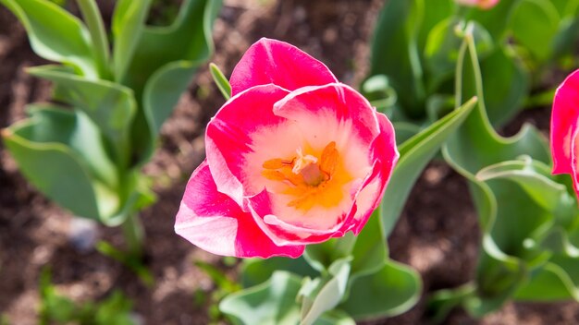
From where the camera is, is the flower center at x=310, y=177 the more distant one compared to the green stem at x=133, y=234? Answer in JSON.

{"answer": false}

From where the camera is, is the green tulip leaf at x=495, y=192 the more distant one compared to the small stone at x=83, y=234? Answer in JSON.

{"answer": false}

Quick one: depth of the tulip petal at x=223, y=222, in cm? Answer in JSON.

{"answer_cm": 34.3}

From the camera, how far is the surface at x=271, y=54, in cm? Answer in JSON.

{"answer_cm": 34.6}

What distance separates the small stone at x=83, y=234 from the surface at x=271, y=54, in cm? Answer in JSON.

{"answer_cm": 27.4}

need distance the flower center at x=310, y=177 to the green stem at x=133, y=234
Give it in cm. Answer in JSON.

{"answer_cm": 20.2}

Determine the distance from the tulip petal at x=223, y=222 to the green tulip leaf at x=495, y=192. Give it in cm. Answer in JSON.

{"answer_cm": 17.0}

